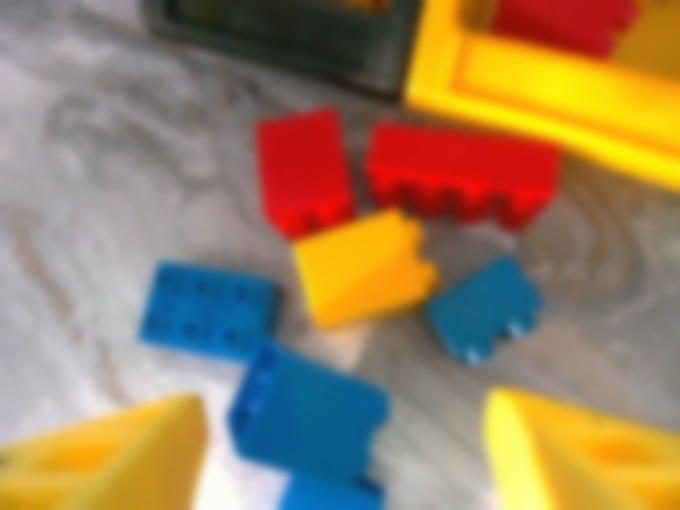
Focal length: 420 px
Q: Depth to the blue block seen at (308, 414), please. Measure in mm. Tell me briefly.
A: Somewhere near 120 mm.
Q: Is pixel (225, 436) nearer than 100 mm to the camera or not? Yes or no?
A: No
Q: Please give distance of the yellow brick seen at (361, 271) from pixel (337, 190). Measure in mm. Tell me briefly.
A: About 30 mm, straight-line.
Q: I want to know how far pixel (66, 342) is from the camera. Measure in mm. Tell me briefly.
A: About 180 mm from the camera.
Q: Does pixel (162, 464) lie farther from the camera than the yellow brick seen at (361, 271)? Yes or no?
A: No
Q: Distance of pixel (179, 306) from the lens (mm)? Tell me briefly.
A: About 155 mm.
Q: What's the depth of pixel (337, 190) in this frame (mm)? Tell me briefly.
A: 146 mm from the camera.
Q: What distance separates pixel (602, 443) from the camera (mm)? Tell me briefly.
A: Approximately 71 mm.
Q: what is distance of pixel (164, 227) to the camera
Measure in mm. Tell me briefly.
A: About 187 mm.
